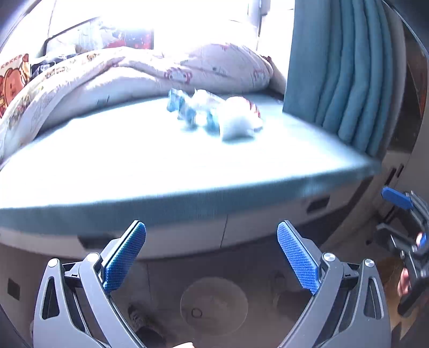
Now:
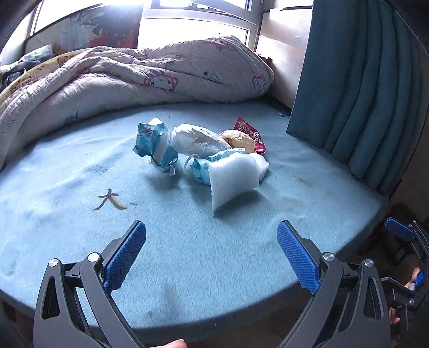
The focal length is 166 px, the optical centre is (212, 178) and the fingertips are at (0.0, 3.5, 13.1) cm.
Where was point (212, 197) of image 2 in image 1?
[220, 130]
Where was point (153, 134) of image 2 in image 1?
[180, 98]
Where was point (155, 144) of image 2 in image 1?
[181, 104]
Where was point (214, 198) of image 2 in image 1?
[222, 131]
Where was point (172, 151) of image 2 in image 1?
[192, 110]
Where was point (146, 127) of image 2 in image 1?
[176, 94]
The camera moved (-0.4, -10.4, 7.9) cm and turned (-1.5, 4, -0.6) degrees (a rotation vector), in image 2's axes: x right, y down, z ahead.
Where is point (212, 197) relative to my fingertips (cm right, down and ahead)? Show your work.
Match in image 1: (220, 130)
Lens distortion: small
Without the rotation = (220, 130) rotated by (1.5, -4, 0.6) degrees = (209, 125)
Parallax in y = 125 − 197 = -72 px
Pixels from centre = 125 − 178 = -53 px
Depth = (focal length × move down − pixels from centre × move ahead) ÷ parallax = (166 × (-10.4) − (-53) × 7.9) ÷ (-72) = (-1726.4 − (-418.7)) ÷ (-72) = -1307.7 ÷ (-72) = 18.2 cm
Right of the camera = (x − centre x) × depth ÷ focal length = (212 − 212) × 18.2 ÷ 166 = 0.0 cm
Down from the camera = (y − centre y) × depth ÷ focal length = (197 − 178) × 18.2 ÷ 166 = 2.1 cm
Offset = (right, down, depth) − fingertips = (0.0, 2.1, 18.2) − (0.0, 3.5, 13.1) = (0.0, -1.4, 5.1) cm
Would closing now pinch that exact spot? no
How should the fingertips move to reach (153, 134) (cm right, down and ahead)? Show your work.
Match in image 1: (180, 98)
Lens distortion: too large to triangulate
Depth ≈ 19.2 cm
Right of the camera ≈ -7.4 cm
Down from the camera ≈ -5.5 cm
Offset = (right, down, depth) − fingertips = (-7.4, -5.5, 19.2) − (0.0, 3.5, 13.1) = (-7.4, -9.0, 6.1) cm
Would closing now pinch that exact spot? no
